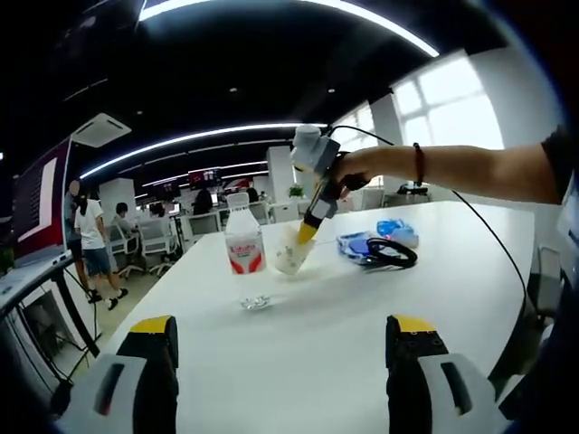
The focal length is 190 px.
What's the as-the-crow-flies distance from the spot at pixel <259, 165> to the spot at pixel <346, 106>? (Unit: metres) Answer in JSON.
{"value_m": 3.183}
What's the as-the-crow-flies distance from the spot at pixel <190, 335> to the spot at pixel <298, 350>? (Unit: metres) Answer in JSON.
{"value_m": 0.154}
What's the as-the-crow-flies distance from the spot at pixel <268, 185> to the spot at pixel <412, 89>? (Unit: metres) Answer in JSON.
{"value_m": 4.767}
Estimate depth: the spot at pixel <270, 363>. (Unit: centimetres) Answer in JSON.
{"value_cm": 17.0}
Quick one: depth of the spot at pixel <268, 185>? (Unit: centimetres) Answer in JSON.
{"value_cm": 582.9}
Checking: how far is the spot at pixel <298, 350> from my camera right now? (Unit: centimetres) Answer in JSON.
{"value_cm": 18.7}
